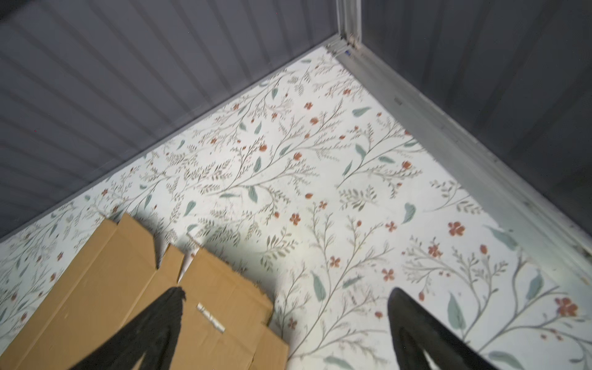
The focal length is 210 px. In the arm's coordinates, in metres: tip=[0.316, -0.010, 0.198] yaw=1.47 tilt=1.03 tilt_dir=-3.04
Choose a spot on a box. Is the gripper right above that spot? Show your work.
Box: pixel (112, 288)
Where the gripper would land: (333, 305)
Offset right in the image ~ -0.382 m
Offset up in the image ~ 0.028 m
Image right, in the arm's axes = (cos(yaw), sin(yaw)) = (cos(1.47), sin(1.47)) = (0.101, 0.995)
Image up, in the arm's axes = (-sin(yaw), cos(yaw)) = (-0.995, 0.101)
Move = offset right * image right + offset up * image up = -0.382 * (0.101, 0.995) + 0.028 * (-0.995, 0.101) = (-0.066, -0.377) m
New position = tip + move = (0.316, -0.010) + (-0.066, -0.377) = (0.250, -0.387) m
Distance to move = sqrt((-0.066)**2 + (-0.377)**2) = 0.383 m
Lined up (within 0.02 m)? 0.383 >= 0.02, so no
